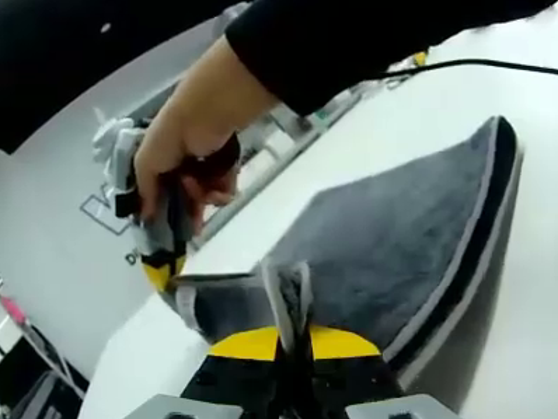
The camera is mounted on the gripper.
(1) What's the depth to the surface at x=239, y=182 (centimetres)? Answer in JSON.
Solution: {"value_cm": 258.9}
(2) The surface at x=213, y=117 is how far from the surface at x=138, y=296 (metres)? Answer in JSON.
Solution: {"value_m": 2.638}
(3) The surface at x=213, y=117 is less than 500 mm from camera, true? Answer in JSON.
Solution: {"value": true}
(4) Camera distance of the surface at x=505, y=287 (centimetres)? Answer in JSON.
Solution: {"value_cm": 12.7}
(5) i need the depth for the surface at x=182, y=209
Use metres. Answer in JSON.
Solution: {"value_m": 0.298}
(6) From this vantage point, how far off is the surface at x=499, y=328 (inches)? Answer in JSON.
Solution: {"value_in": 4.4}
